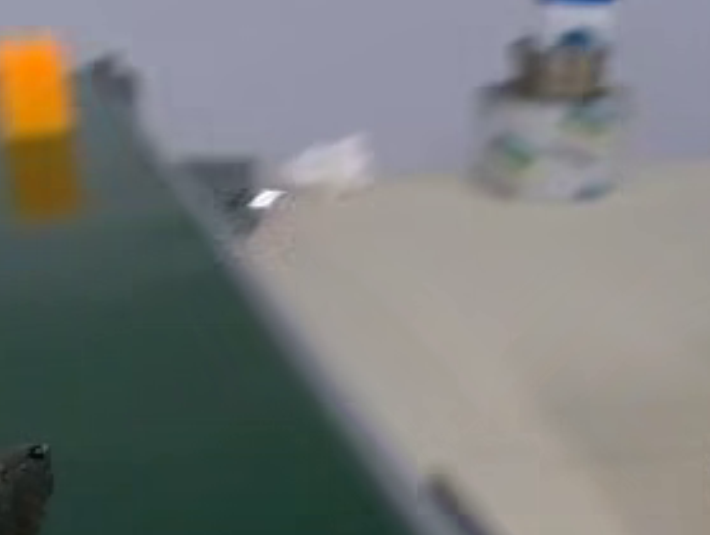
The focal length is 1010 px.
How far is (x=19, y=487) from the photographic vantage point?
0.09 meters

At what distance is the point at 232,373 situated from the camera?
0.21 meters

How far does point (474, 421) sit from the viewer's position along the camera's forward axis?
0.36 meters

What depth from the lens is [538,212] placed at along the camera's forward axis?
603mm

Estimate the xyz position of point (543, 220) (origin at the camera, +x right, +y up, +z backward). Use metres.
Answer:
(0.106, 0.025, -0.587)

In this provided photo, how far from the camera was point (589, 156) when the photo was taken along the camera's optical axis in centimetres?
61.4

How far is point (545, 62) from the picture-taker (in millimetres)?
608

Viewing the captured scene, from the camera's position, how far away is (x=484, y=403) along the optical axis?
1.241ft

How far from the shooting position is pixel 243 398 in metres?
0.20

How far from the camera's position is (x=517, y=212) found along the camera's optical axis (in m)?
0.60
